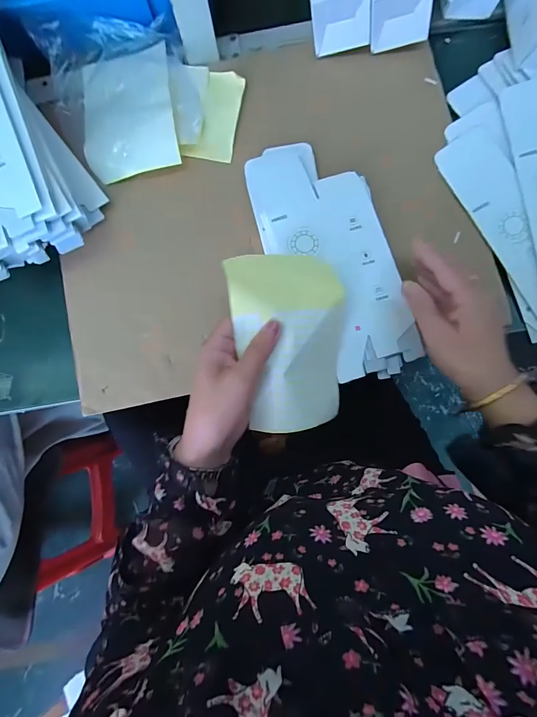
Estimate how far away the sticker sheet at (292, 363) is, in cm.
36.0
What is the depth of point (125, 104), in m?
0.425
